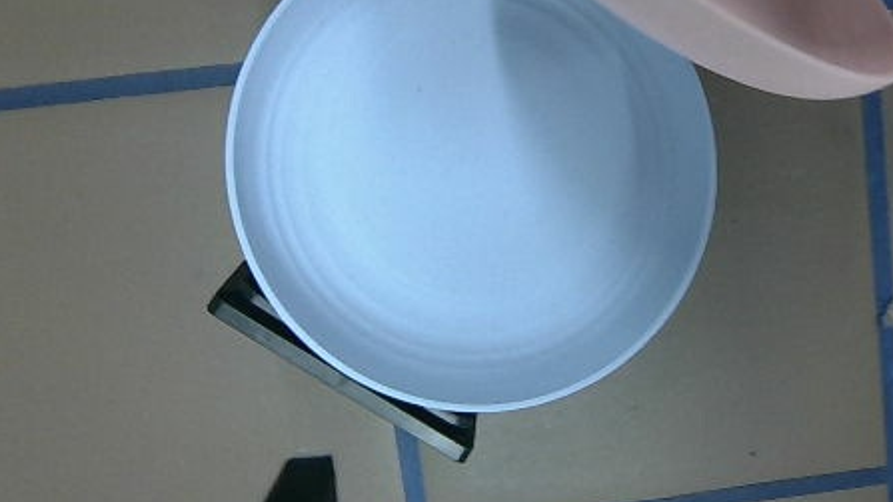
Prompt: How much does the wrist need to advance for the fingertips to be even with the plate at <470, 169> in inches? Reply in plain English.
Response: The plate at <470, 169>: 9.9 inches.

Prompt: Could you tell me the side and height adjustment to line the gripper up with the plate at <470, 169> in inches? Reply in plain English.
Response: Slide 1.8 inches to the left and 0.7 inches up.

